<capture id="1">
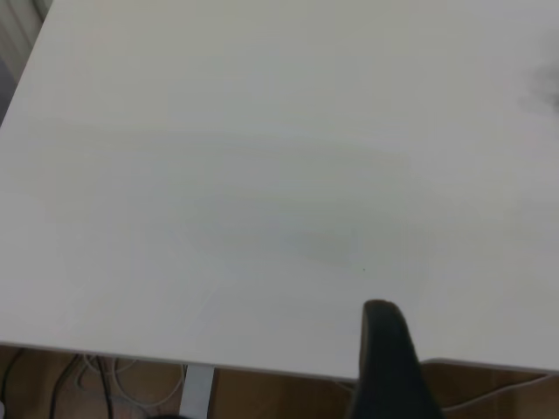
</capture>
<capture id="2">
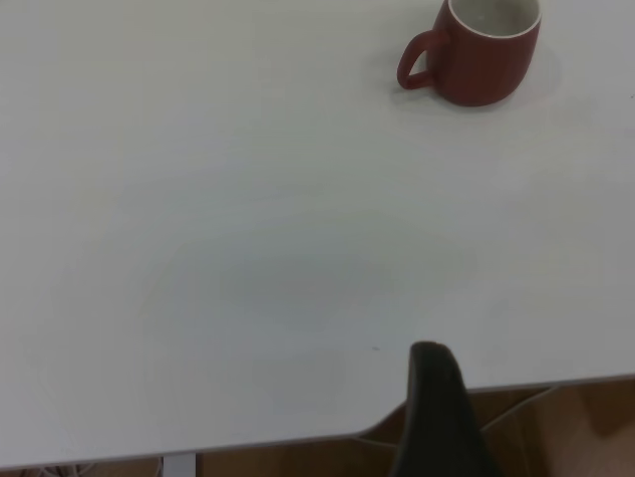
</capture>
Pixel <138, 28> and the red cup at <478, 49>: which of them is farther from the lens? The more distant is pixel <138, 28>.
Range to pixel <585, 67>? Roughly 23.9 in from the viewpoint.
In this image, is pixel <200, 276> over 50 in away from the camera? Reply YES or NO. NO
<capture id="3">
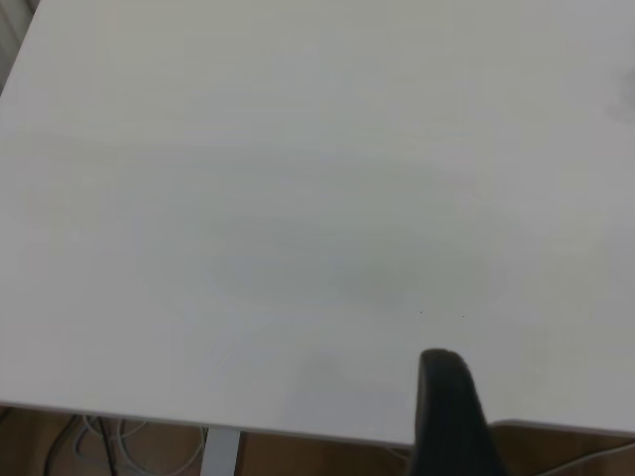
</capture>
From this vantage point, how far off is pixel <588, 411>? Depth: 18.2 in.
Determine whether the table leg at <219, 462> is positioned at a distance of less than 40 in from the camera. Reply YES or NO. NO
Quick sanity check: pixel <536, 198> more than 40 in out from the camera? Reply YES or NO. NO
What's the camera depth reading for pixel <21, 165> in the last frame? 22.4 in, roughly.
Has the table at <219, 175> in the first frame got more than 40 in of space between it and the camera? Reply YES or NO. NO
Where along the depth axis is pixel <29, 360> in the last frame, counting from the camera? I'd estimate 19.3 in.
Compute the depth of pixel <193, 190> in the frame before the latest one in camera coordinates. It's 21.6 in away.
